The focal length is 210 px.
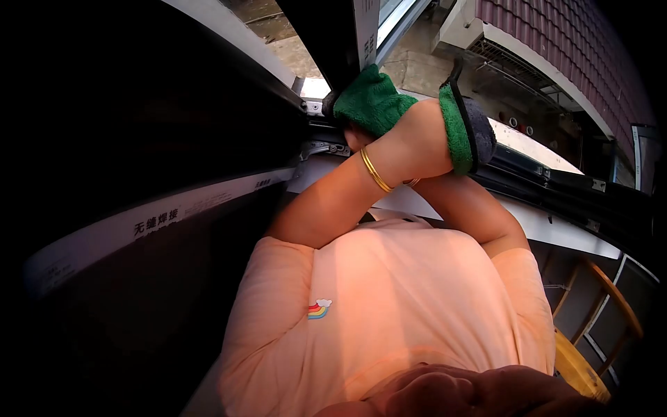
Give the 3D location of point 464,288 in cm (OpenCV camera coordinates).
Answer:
(13.4, 8.5, 19.3)

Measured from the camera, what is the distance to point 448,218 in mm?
300

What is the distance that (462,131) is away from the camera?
0.17 metres

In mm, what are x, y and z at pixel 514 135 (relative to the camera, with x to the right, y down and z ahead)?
(444, -193, 388)

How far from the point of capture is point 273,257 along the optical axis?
242mm

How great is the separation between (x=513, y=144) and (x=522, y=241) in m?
0.31

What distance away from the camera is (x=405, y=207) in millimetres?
465

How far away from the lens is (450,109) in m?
0.18

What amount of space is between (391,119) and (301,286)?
22.8 cm

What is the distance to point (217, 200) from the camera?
0.19m

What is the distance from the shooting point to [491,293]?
183 millimetres

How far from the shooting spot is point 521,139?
0.39 meters

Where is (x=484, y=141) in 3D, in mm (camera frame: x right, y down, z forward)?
(151, -73, 181)

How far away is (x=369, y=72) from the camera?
0.23 meters
